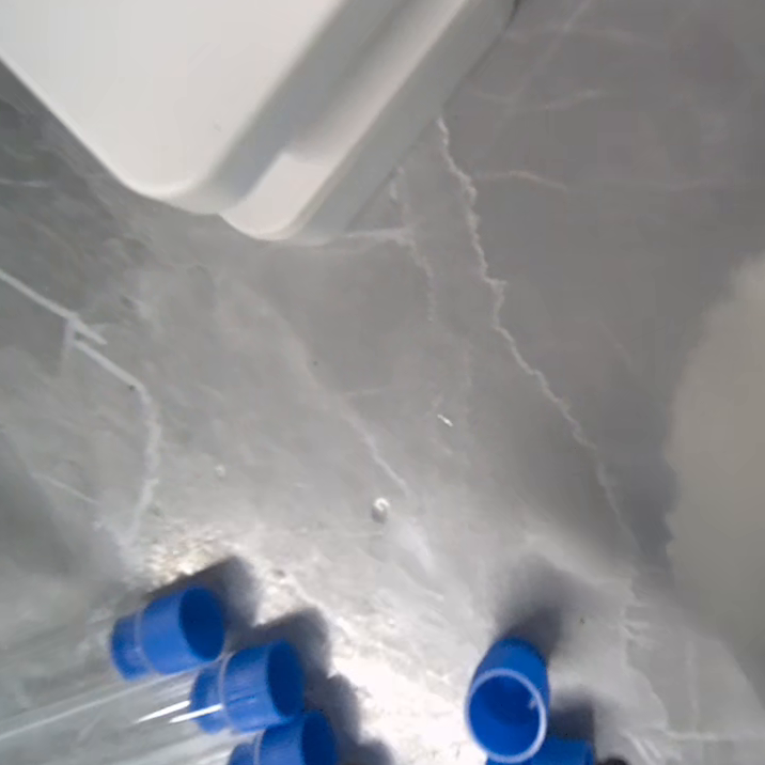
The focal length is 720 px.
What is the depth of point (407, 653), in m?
0.150
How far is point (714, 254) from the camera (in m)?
0.134
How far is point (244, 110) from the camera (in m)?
0.091
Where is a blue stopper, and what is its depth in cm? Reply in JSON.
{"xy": [508, 688], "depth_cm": 13.6}
